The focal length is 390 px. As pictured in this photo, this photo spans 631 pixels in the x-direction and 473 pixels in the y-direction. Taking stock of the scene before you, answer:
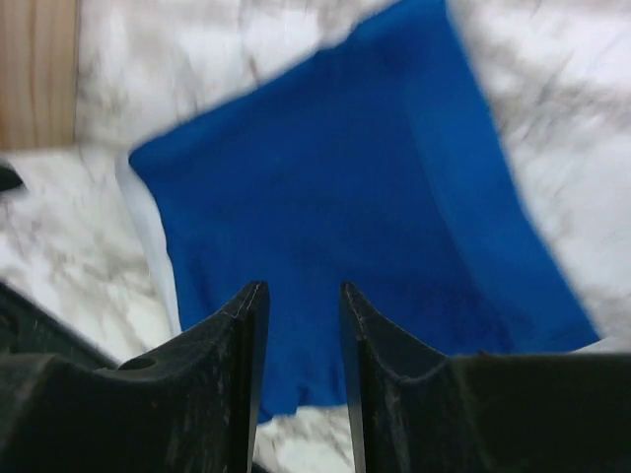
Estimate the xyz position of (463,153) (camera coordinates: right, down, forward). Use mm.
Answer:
(58, -34, 153)

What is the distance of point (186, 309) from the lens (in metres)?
0.22

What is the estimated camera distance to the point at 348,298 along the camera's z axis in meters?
0.12

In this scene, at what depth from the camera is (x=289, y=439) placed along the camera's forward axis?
0.25 m

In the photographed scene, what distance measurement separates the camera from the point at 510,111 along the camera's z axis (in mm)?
153

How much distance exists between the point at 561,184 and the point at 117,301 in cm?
28.6

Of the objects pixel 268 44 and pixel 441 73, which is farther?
pixel 268 44

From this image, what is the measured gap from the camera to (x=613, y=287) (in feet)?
0.51

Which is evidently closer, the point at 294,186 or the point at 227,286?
the point at 294,186

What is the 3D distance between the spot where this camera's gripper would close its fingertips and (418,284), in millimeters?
59

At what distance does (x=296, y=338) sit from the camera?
0.691 feet

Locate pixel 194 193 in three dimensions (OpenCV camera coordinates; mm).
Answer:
(-69, -25, 213)

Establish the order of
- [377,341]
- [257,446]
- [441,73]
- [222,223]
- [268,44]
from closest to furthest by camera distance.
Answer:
1. [377,341]
2. [441,73]
3. [268,44]
4. [222,223]
5. [257,446]

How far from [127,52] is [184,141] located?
0.07 meters

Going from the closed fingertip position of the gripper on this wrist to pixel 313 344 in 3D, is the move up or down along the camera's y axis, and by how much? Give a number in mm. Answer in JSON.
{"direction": "down", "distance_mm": 37}

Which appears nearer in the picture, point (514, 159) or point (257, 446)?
point (514, 159)

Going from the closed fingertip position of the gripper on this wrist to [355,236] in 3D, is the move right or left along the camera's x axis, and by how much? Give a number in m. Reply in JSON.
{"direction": "right", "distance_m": 0.023}

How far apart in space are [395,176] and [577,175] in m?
0.07

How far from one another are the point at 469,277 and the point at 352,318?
86mm

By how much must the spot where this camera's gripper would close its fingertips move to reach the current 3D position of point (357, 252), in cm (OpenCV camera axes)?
(2.4, -1.3, 3.7)

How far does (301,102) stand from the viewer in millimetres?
173

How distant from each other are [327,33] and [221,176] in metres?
0.09

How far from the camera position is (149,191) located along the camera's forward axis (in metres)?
0.23

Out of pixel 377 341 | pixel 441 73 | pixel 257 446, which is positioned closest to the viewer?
pixel 377 341

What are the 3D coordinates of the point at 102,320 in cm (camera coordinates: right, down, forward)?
(-16.9, 6.3, 29.8)

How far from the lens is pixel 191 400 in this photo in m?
0.06

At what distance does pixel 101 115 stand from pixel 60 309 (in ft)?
0.57
